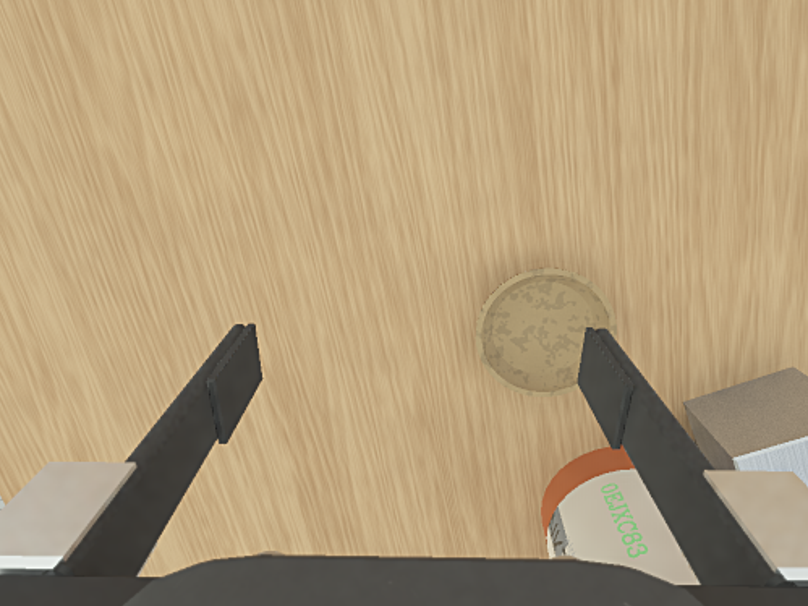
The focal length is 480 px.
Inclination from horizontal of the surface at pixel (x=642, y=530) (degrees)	90
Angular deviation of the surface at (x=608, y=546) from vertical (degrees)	0
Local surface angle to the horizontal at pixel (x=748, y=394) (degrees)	90
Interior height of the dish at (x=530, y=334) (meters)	0.006
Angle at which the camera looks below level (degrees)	71
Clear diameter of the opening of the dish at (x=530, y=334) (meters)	0.047
